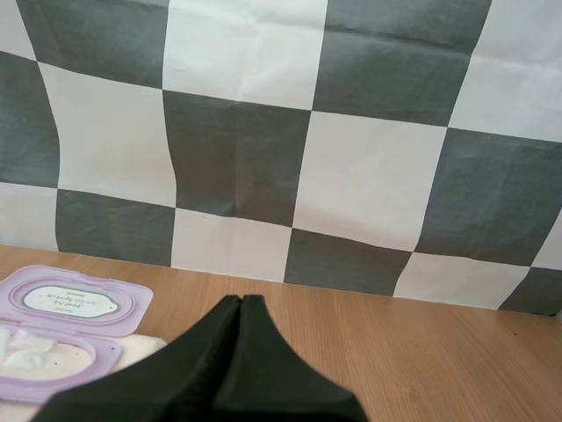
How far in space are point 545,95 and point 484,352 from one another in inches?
11.89

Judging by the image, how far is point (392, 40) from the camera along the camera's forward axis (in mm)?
342

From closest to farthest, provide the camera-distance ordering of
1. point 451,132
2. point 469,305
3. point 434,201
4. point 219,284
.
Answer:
point 451,132
point 434,201
point 219,284
point 469,305

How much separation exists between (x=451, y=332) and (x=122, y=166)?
0.468 meters

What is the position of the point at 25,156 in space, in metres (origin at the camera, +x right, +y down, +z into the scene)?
(-0.326, -0.074, 0.425)

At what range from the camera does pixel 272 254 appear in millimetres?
465

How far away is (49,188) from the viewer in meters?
0.439

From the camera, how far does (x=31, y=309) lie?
0.248m

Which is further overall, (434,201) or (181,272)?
(181,272)

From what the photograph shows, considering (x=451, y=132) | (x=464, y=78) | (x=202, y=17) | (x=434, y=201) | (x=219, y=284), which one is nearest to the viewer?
(x=202, y=17)

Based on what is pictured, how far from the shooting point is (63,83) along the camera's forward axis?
385mm

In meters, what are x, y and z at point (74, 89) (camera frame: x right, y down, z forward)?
(-0.239, -0.143, 0.385)

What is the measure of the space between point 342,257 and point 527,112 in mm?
272

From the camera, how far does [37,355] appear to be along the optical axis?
0.694 feet

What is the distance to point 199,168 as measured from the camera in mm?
411

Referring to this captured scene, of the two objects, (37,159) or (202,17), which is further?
(37,159)

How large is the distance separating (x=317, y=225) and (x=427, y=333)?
0.630 feet

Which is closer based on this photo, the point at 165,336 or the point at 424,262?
the point at 165,336

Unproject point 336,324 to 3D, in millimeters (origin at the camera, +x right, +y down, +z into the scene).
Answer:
(65, 134, 412)

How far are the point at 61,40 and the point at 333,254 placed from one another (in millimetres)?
400

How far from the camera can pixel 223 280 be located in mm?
461

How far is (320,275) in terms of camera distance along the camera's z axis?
0.475 metres

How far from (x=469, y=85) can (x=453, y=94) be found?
0.060ft
